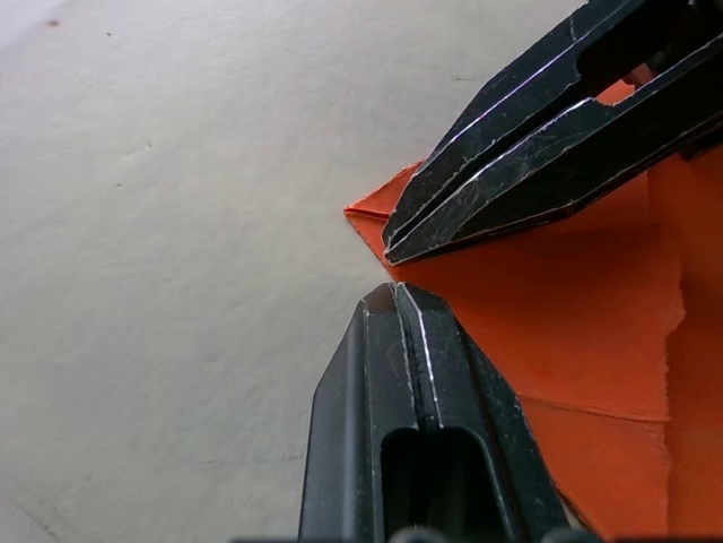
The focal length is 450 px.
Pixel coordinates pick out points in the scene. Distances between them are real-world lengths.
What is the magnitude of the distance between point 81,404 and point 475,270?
90mm

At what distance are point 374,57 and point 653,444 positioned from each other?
0.128 m

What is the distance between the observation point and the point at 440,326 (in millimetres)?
73

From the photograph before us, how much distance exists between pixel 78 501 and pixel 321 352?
2.05 inches

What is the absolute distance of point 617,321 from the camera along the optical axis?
0.310 ft

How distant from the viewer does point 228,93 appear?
0.440 ft

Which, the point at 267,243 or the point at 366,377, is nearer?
the point at 366,377

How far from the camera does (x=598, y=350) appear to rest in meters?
0.092

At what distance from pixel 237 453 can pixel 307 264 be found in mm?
44

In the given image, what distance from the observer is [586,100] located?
7.7cm

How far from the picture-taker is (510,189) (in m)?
0.083

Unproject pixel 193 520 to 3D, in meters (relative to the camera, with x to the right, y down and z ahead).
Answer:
(-0.030, 0.045, 0.080)

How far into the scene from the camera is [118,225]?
0.112 meters

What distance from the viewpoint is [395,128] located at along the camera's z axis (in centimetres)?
12.9

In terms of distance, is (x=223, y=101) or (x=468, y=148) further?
(x=223, y=101)

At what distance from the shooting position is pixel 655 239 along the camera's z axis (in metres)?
0.102

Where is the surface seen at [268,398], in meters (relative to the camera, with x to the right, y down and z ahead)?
(-0.019, 0.026, 0.091)

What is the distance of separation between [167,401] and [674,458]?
9.8cm

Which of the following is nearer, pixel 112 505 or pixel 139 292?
pixel 112 505

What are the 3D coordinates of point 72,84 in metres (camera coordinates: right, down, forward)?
(-0.088, -0.056, 0.135)

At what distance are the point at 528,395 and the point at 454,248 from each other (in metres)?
0.034

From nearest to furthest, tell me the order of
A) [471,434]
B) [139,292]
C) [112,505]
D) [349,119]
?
[471,434] < [112,505] < [139,292] < [349,119]

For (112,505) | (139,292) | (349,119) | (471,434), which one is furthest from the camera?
(349,119)
